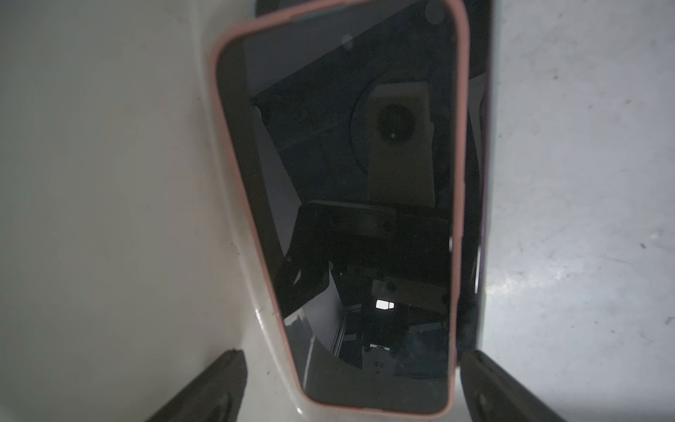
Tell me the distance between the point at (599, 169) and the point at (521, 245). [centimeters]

3.2 cm.

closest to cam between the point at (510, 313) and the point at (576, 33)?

The point at (576, 33).

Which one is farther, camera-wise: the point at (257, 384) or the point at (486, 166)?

The point at (257, 384).

